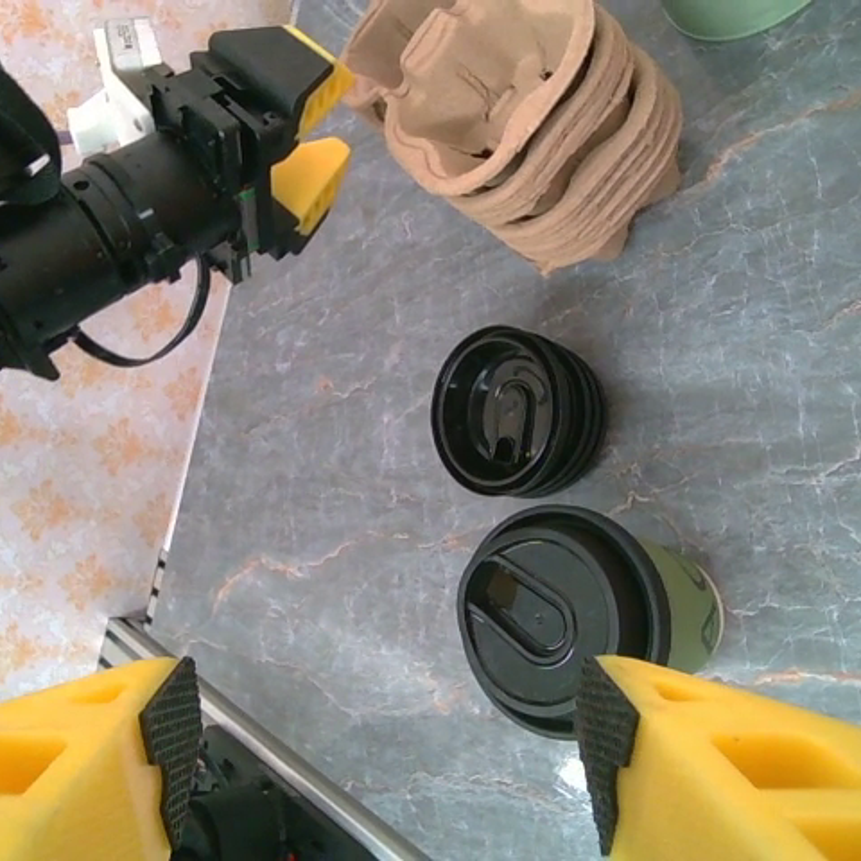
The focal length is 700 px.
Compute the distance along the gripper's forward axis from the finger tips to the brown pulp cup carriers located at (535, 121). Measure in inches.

9.9 in

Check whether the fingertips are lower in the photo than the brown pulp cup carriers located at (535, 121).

Yes

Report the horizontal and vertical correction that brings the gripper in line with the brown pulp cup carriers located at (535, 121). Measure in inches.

Right 2.5 in, up 2.3 in

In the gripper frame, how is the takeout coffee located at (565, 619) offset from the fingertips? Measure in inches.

Right 2.6 in, down 4.2 in, forward 5.2 in

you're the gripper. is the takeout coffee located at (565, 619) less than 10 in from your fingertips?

Yes

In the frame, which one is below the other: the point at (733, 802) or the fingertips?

The point at (733, 802)

